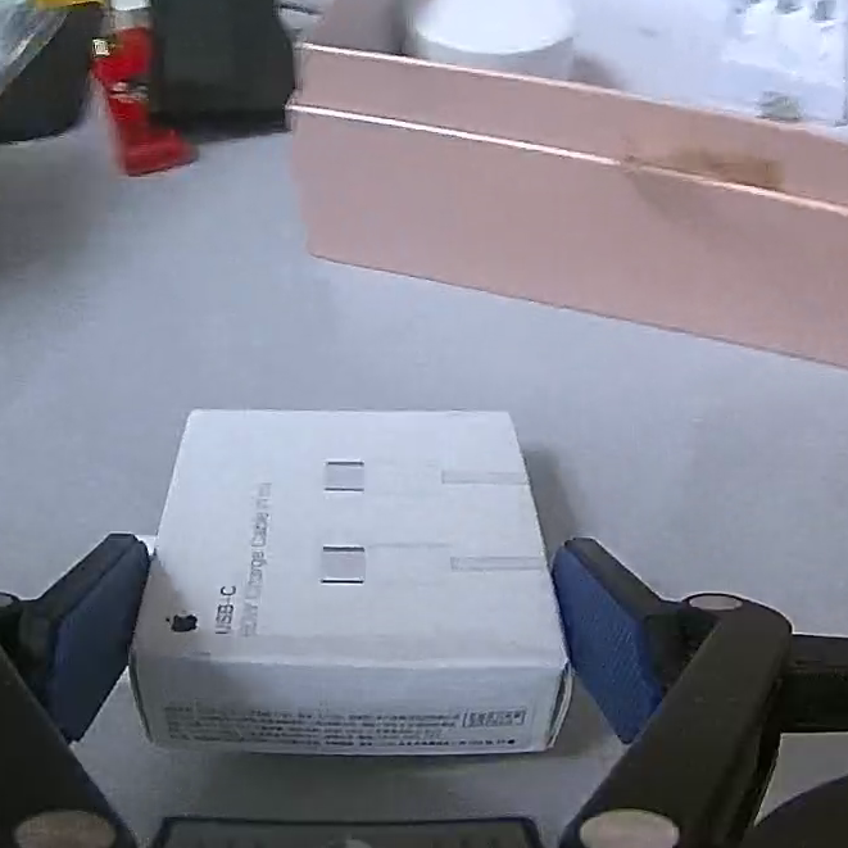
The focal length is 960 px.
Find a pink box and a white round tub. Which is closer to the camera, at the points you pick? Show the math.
Pink box: pixel (694, 221), depth ≈ 21.2 cm
White round tub: pixel (489, 27), depth ≈ 27.6 cm
Compare the depths: 21.2 < 27.6
Closer to the camera: pink box
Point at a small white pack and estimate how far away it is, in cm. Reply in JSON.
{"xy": [788, 48], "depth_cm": 31.2}
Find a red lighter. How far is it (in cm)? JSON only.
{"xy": [135, 96], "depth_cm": 32.0}
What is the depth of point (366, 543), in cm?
13.5
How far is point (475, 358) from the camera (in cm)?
23.7
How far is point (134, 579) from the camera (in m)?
0.124
